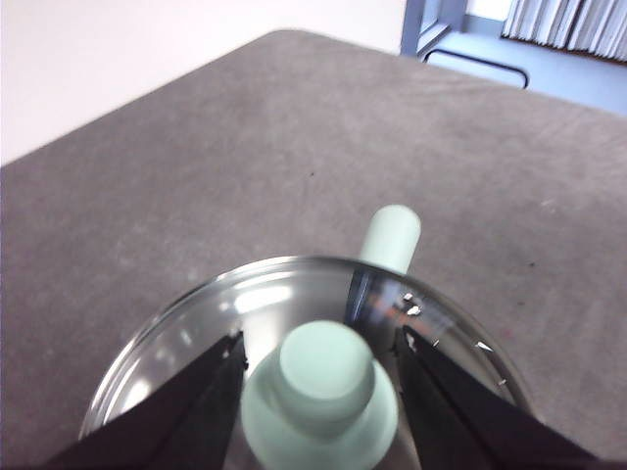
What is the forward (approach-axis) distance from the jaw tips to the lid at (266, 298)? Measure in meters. About 0.075 meters along the axis.
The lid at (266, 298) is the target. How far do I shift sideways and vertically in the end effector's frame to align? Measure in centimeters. You'd move 2.6 centimeters to the left and 2.7 centimeters down.
